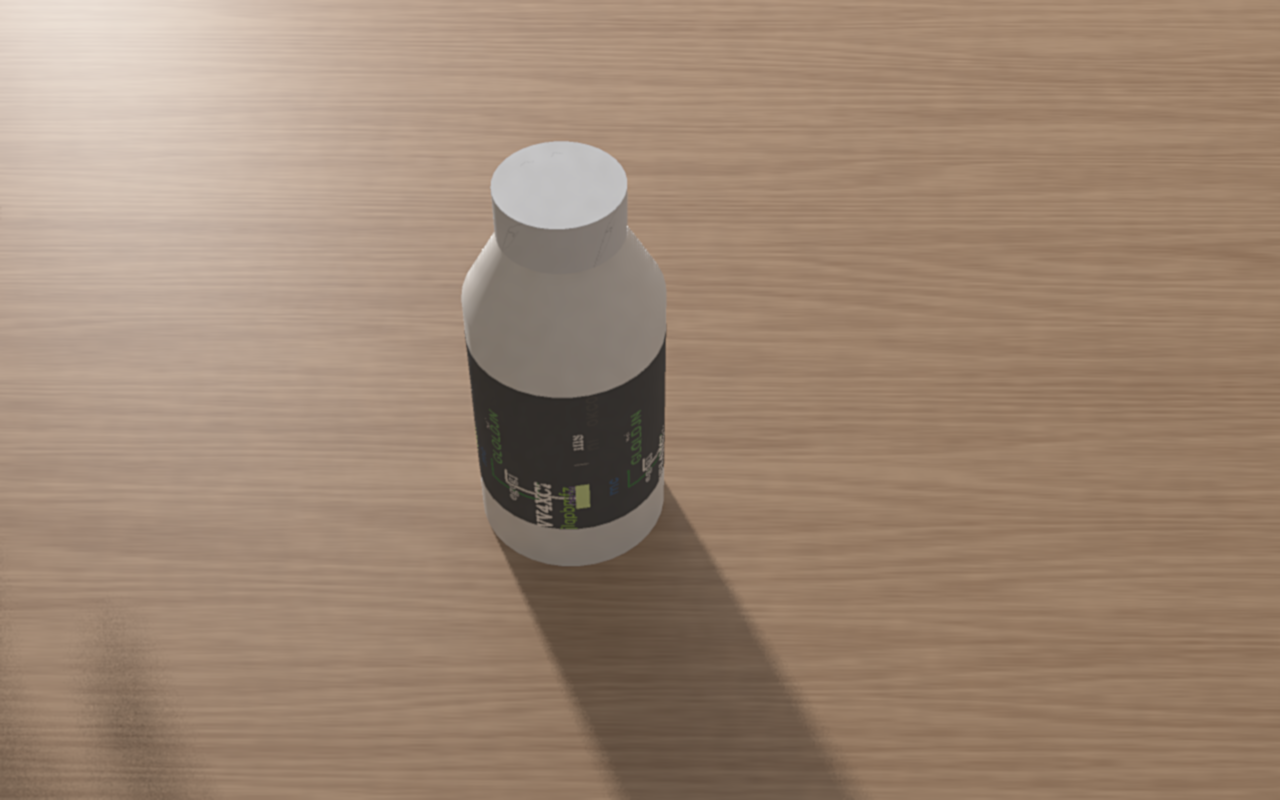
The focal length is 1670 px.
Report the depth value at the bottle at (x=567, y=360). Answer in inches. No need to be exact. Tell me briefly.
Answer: Maybe 15 inches.
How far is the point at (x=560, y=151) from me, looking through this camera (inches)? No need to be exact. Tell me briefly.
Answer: That's 15 inches.
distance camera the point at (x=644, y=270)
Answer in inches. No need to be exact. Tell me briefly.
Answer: Its depth is about 15 inches.
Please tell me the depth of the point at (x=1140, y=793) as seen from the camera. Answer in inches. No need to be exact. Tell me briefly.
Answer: About 15 inches.
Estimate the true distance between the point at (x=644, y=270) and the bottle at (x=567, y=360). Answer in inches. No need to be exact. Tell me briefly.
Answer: That's roughly 1 inch.
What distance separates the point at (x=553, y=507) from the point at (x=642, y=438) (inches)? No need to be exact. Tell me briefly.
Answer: That's roughly 1 inch.
